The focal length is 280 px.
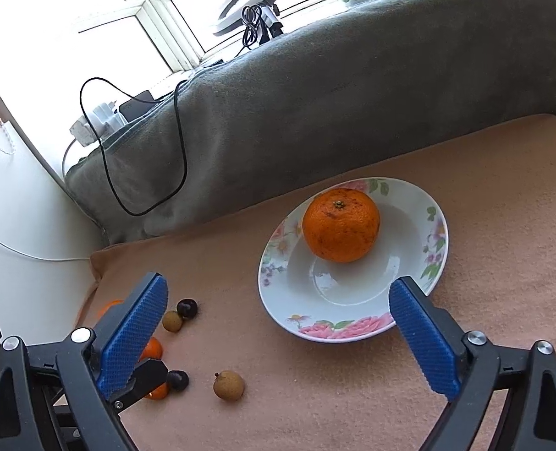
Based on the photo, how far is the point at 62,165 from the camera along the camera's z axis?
0.452 metres

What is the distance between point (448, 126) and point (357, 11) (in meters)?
0.167

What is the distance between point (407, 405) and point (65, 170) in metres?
0.645

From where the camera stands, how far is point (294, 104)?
273 millimetres

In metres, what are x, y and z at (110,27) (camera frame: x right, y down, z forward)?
(-0.562, -0.640, 0.640)

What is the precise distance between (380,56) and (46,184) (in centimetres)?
61.1

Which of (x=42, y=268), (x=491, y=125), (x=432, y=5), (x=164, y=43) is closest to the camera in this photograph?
(x=432, y=5)

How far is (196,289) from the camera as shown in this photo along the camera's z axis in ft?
1.156

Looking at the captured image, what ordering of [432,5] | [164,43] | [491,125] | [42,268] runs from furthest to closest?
[164,43], [42,268], [491,125], [432,5]

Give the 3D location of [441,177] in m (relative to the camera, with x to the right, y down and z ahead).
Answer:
(0.177, -0.048, 0.267)

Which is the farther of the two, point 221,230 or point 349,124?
point 221,230

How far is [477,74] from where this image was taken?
0.214 m

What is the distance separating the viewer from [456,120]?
0.264 metres

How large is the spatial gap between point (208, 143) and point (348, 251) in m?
0.206

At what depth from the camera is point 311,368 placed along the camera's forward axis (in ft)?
0.705

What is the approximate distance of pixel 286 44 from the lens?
238 millimetres

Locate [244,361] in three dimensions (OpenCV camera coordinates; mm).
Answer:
(-32, 132, 250)

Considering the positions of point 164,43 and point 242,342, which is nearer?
point 242,342

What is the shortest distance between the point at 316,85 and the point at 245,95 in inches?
2.93

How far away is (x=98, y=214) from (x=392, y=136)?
0.531 meters

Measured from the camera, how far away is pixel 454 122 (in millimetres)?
267

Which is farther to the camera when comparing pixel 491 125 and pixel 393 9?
pixel 491 125

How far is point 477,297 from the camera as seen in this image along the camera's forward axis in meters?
0.177
